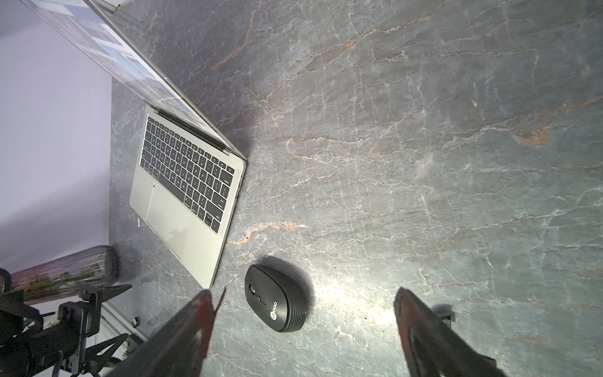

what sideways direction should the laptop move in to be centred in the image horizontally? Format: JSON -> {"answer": "right"}
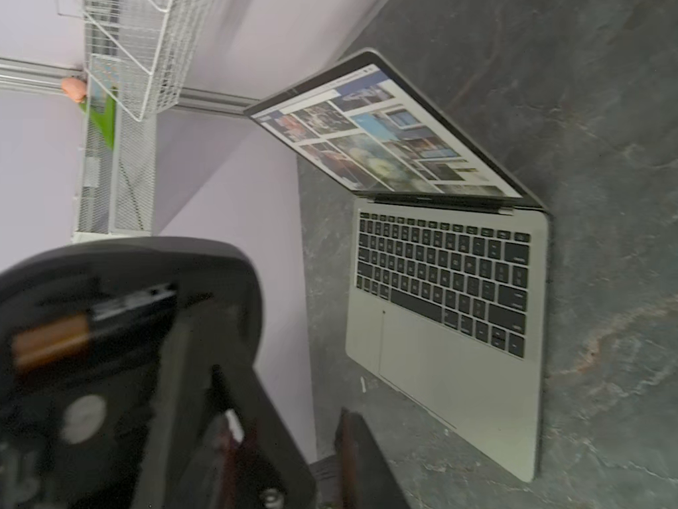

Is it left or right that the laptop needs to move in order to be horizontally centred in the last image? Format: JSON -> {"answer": "left"}
